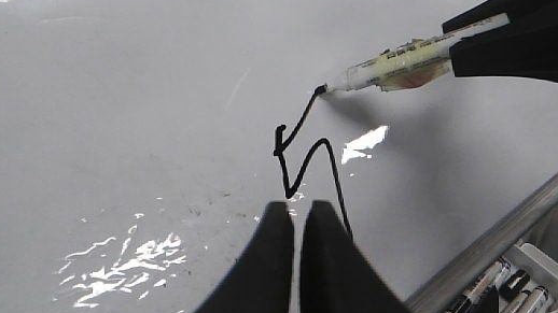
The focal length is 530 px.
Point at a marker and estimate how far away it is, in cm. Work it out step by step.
Location: (412, 65)
Endpoints: (412, 41), (429, 81)
Size in the image = √((429 - 412)² + (81 - 41)²) = 43 px
Actual size ≈ 2.6 cm
Distance from the camera = focal length · actual size / size in the image = 530 · 2.6 / 43 = 32.0 cm
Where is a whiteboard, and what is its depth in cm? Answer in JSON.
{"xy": [124, 99], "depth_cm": 26.8}
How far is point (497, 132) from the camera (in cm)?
44.4
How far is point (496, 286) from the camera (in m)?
0.559
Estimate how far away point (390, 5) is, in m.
0.407
